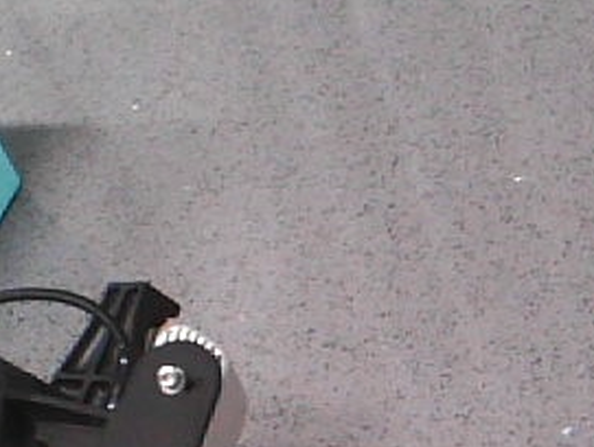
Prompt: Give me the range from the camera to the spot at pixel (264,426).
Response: Roughly 464 millimetres.

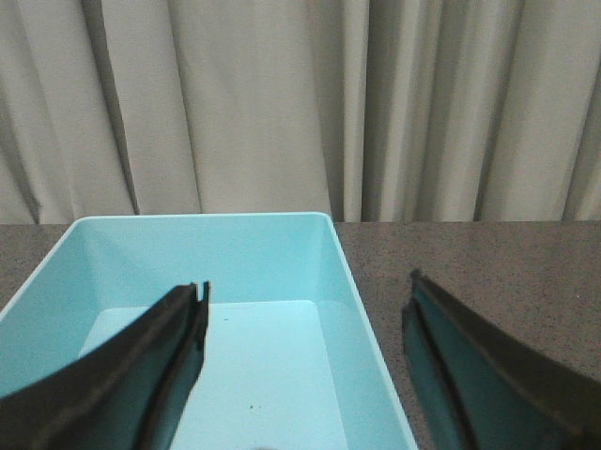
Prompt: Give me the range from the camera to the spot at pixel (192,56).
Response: Roughly 573 millimetres.

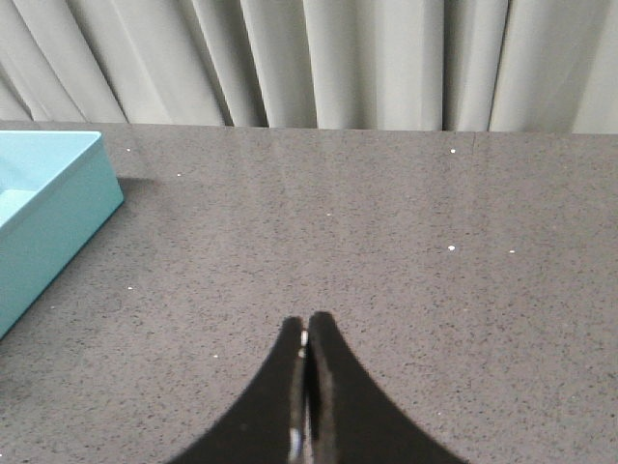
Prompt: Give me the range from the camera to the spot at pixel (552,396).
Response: Roughly 367 millimetres.

